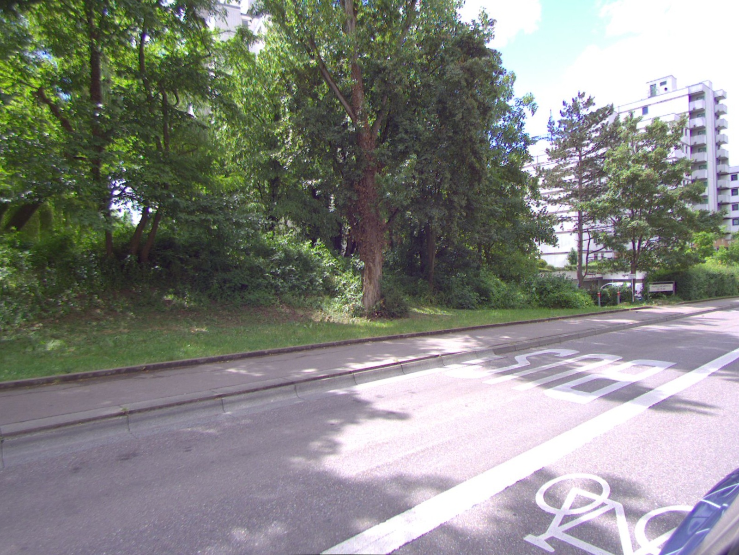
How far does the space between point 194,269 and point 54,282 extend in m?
3.80

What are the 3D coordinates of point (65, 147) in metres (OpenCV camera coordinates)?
(-6.21, -2.54, 9.03)

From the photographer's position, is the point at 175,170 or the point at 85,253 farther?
the point at 85,253

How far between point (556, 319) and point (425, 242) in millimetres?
8945

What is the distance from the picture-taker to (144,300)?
11.5m

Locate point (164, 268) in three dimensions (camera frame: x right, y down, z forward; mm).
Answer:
(-5876, -234, 12828)

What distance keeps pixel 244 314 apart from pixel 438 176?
21.8 ft

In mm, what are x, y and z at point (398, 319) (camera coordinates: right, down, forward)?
(815, 1133, 13014)

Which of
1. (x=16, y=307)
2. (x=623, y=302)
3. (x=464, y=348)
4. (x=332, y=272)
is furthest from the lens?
(x=623, y=302)

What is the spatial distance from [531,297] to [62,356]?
62.7ft

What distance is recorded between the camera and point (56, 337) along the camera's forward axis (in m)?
8.92

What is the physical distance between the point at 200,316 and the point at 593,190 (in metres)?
27.2

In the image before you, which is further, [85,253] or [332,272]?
[332,272]

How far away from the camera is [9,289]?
10248 mm

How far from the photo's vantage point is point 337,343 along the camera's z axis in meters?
8.77

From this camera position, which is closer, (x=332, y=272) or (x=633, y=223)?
(x=332, y=272)

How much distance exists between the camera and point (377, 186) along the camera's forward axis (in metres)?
13.4

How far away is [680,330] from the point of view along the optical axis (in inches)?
497

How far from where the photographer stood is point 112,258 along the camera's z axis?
41.3 ft

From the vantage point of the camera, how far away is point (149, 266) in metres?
13.5

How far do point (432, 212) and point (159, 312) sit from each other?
7805 millimetres

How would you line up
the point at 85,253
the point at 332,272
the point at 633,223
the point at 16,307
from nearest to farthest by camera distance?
1. the point at 16,307
2. the point at 85,253
3. the point at 332,272
4. the point at 633,223

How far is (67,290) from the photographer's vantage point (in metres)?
10.9
